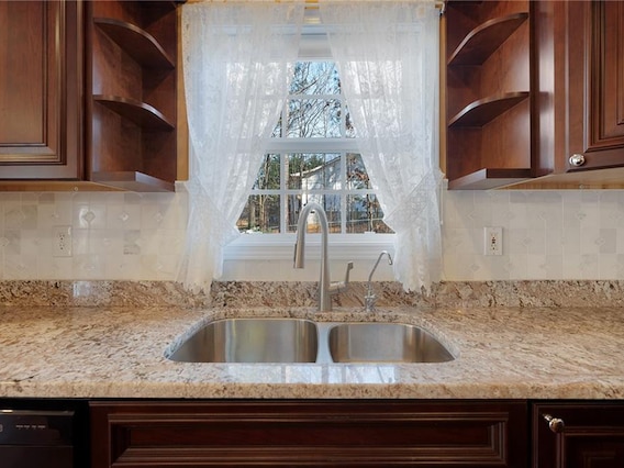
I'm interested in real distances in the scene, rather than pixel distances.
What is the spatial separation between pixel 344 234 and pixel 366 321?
0.43 metres

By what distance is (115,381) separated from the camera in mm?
791

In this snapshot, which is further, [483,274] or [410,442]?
[483,274]

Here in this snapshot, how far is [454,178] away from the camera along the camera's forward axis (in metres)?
1.51

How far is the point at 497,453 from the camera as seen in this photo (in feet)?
2.60

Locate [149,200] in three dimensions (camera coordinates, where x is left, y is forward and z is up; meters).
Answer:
(0.69, 1.53, 0.14)

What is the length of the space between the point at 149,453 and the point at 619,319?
1542 millimetres

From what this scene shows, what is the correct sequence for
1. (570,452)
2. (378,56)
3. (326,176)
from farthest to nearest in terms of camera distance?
(326,176), (378,56), (570,452)

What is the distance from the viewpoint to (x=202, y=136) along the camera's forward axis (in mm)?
1465

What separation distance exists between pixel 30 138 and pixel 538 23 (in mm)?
1661

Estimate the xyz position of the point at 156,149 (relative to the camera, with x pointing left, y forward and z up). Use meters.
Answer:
(0.67, 1.55, 0.36)

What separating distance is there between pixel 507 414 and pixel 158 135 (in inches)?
61.4

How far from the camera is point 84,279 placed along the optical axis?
1.51 metres

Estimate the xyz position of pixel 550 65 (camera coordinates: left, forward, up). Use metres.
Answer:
(-0.73, 1.09, 0.51)

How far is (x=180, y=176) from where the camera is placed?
1.55 m

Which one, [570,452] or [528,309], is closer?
[570,452]

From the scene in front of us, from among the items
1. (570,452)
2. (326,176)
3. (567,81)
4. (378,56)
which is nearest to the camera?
(570,452)

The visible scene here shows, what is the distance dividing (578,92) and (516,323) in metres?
0.75

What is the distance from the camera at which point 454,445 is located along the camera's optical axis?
0.80 metres

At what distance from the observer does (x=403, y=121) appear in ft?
4.64

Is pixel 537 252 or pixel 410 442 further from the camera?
pixel 537 252

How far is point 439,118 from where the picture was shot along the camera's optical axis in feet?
5.00

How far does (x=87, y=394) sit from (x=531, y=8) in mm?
1677
